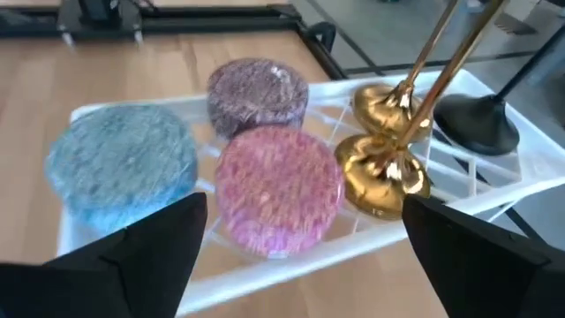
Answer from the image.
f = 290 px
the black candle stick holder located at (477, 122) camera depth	22.2 centimeters.
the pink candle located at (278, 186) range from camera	12.6 centimeters.
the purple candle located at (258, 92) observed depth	16.4 centimeters.
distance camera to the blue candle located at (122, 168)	12.0 centimeters.
